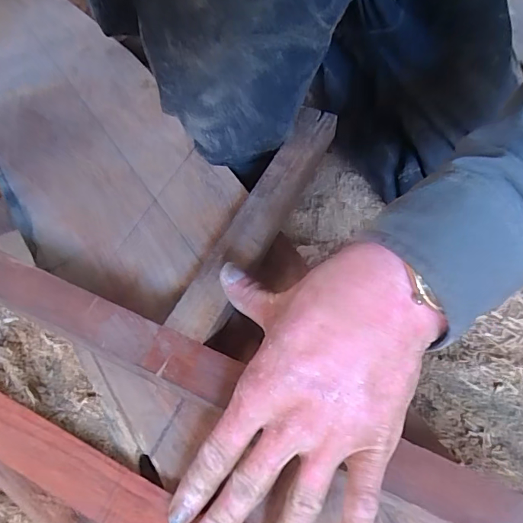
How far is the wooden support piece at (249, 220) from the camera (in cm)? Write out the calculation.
Endpoints: (329, 113), (186, 337)
True size ~ 21.6 cm
Size in pixels = sqrt((329 - 186)**2 + (337 - 113)**2) = 266 px
Focal length ~ 430 px
Depth = focal length * true size / size in pixels = 430 * 21.6 / 266 = 34.9 cm
